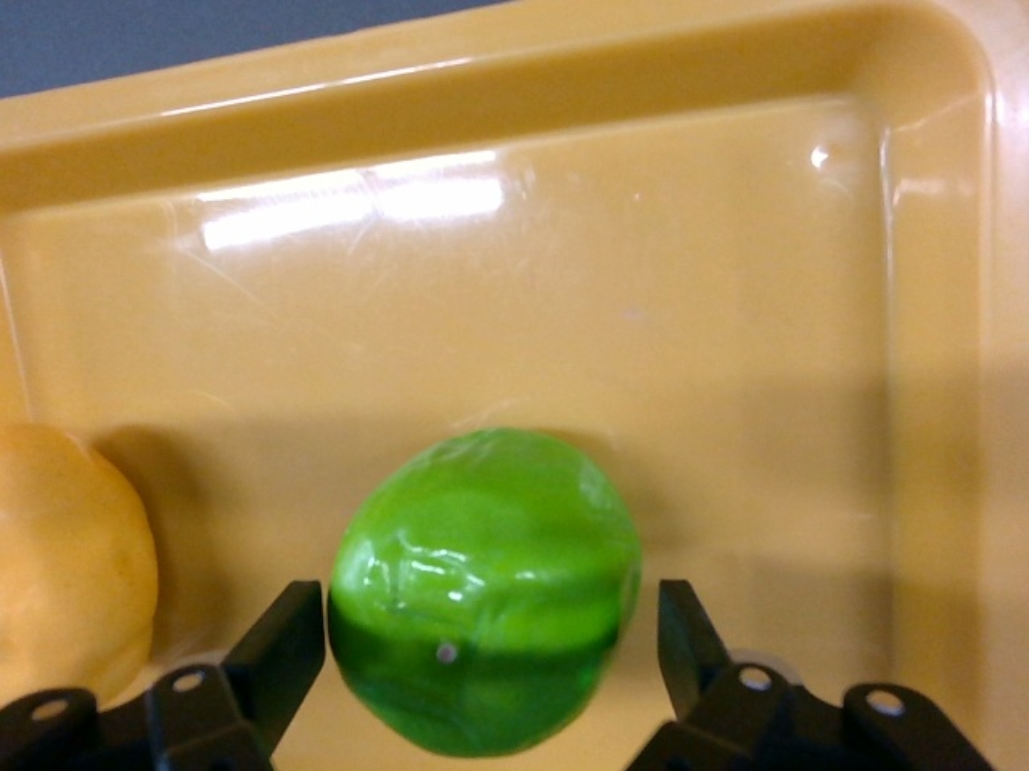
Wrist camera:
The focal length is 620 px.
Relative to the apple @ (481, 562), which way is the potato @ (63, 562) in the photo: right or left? left
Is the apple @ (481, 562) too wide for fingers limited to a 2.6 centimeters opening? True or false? true
